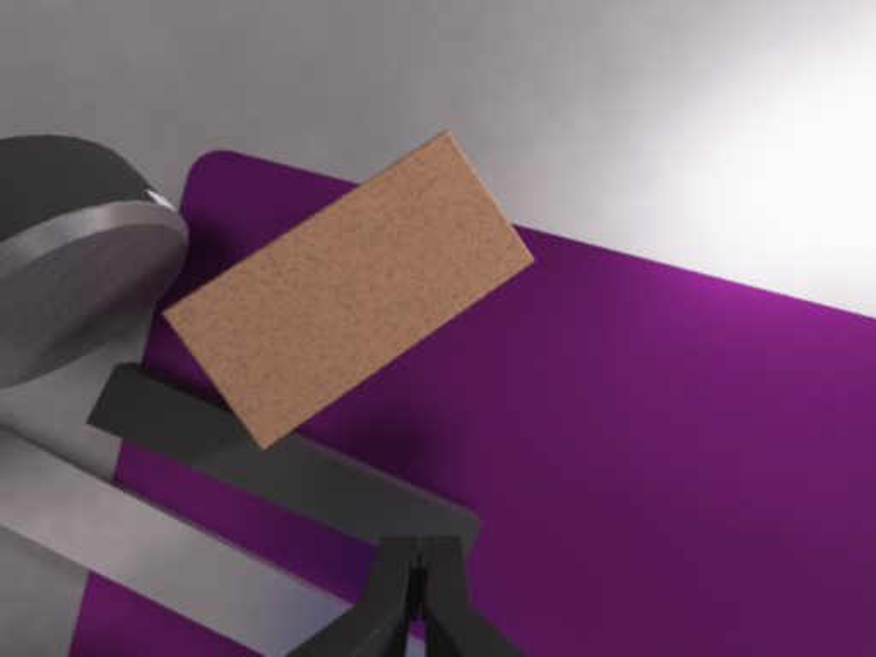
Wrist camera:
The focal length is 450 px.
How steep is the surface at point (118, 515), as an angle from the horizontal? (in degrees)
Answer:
0 deg
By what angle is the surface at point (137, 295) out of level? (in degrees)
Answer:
90 deg
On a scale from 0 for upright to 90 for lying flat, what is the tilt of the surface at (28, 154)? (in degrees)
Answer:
46 deg
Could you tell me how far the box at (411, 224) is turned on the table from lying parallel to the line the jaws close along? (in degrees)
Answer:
34 deg
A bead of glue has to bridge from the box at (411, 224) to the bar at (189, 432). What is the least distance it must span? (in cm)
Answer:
0.5 centimetres
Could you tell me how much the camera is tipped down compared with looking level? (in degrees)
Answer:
83 deg
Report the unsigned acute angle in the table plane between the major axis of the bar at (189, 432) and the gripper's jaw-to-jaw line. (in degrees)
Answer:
26 deg
